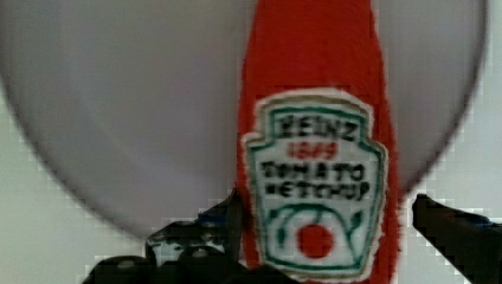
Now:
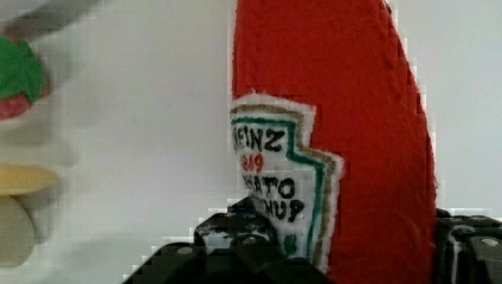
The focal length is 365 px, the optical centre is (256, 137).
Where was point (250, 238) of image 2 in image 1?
on the gripper
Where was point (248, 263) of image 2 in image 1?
on the gripper
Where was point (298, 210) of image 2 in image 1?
moved
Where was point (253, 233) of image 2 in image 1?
on the gripper
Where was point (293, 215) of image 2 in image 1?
moved
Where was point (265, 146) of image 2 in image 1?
moved
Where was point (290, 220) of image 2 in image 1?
moved
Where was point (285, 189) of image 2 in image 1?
moved
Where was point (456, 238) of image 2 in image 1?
on the gripper
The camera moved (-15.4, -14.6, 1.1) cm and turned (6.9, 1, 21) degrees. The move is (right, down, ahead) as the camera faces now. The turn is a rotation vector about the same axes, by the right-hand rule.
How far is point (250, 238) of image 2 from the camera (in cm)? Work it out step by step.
Same point in image 1: it moves with the camera, so can't triangulate
Depth ~ 11.0 cm
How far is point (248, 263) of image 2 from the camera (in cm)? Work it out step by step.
Same point in image 1: it moves with the camera, so can't triangulate
Depth ~ 9.7 cm
